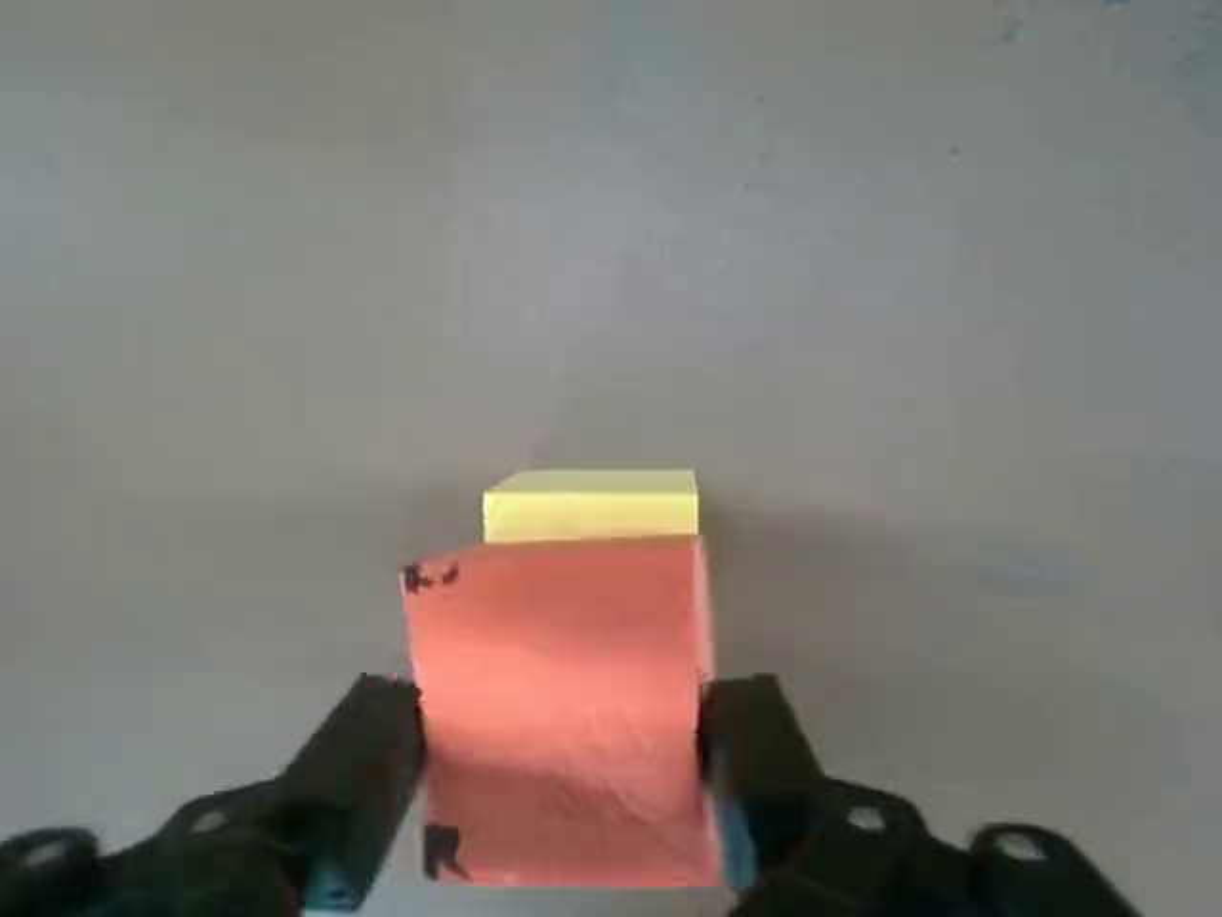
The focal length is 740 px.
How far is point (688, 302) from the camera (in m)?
0.255
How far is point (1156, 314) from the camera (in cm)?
24.7
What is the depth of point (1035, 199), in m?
0.245
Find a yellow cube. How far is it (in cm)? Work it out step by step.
Pixel: (554, 505)
Edges: (484, 506), (697, 506)
Size in the image = 697 - 484 = 213 px
Real size ≈ 6.0 cm
Depth = focal length × real size / size in the image = 740 × 6.0 / 213 = 20.8 cm
